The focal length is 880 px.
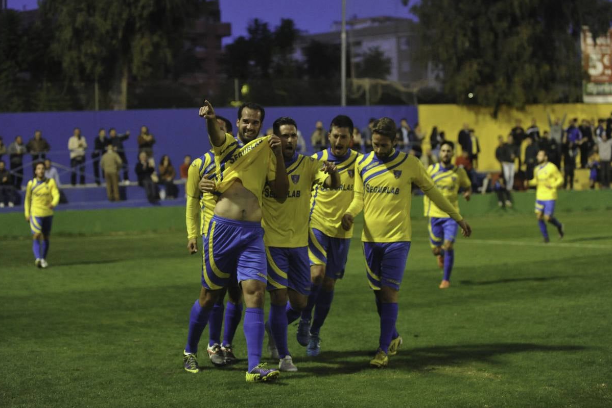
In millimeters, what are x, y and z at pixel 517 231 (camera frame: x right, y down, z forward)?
(5790, 761, 24141)

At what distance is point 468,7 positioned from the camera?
35774 mm

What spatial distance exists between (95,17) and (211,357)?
2425 centimetres

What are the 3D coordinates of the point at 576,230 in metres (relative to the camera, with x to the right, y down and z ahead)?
(7.45, 0.72, 24.31)

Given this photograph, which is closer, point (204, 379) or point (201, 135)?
point (204, 379)

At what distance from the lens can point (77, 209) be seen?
984 inches

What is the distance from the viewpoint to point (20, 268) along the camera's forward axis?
1723 centimetres

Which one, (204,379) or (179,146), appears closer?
(204,379)

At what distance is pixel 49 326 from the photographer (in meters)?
10.7

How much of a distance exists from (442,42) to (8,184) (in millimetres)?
18889

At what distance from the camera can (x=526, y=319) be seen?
35.6 feet

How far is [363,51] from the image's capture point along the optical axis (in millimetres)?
37923

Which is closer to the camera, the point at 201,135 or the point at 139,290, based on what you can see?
the point at 139,290

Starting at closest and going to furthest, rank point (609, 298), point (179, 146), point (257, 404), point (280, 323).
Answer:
point (257, 404) → point (280, 323) → point (609, 298) → point (179, 146)

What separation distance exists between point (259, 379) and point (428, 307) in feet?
17.1

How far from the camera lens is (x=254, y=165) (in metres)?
7.47

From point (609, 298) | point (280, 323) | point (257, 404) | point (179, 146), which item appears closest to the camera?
point (257, 404)

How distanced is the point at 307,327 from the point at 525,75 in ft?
93.1

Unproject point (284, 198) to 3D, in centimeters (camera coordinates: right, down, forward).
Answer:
(-19, -5, 778)

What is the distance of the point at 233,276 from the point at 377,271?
1.58 meters

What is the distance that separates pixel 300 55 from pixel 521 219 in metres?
14.3

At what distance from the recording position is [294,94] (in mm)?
33518

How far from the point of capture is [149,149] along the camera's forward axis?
89.7 feet
